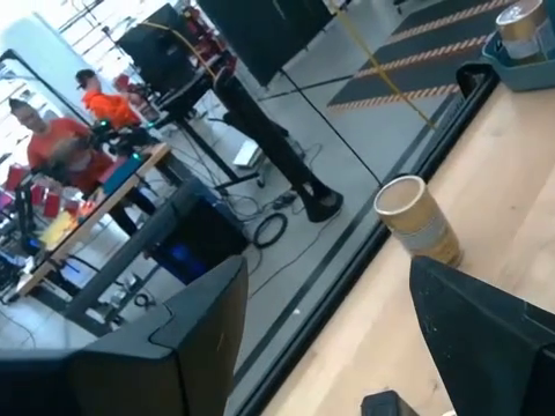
Q: Is point (37, 355) more remote from the camera than point (106, 282)? Yes or no?
A: No.
Q: In this picture, how far from the camera is point (123, 208)? Roughly is fine.
A: About 2.6 metres.
Q: What distance is there between point (106, 282) and point (209, 50)? Roughly is fine.
A: About 1.8 metres.
Q: Estimate how far from the lens point (209, 50) is. Roughly is fine.
A: About 2.9 metres.
Q: What's the as-the-crow-flies distance from point (137, 180) to point (123, 208)? Roughly is fine.
A: About 0.3 metres.
Q: When you look at this picture and think about how far things are from the camera, which would you say is nearer, point (317, 64) or point (444, 74)?
A: Point (444, 74).
Q: What's the distance to point (137, 180) from the camera position? Roughly is fine.
A: About 2.4 metres.
